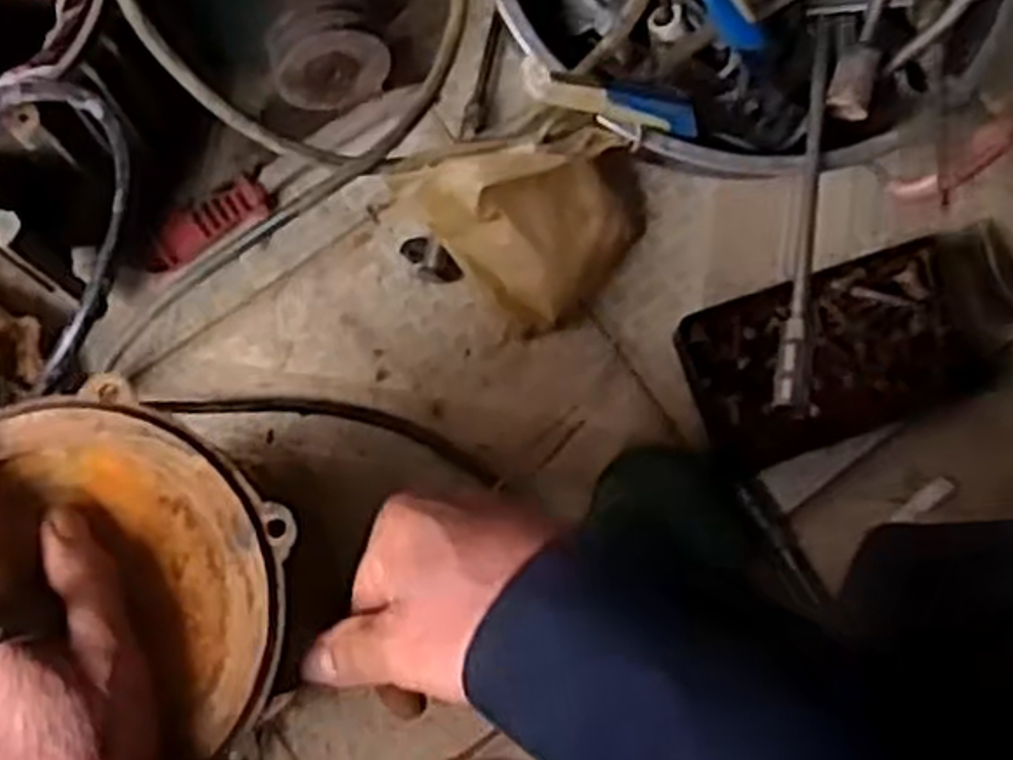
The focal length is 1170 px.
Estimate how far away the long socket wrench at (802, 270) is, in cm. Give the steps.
Edge pixels: (821, 24), (790, 417)
Real size parallel to the image plane ≈ 21.1 cm
Size in the image = √((821 − 790)² + (417 − 24)²) = 394 px
Distance = focal length × real size ÷ size in the image = 1170 × 21.1 ÷ 394 = 62.7 cm
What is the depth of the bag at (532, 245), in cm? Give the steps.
Edge pixels: (394, 215), (642, 215)
Real size parallel to the image plane ≈ 14.7 cm
Size in the image = 642 − 394 = 248 px
Distance = focal length × real size ÷ size in the image = 1170 × 14.7 ÷ 248 = 69.4 cm
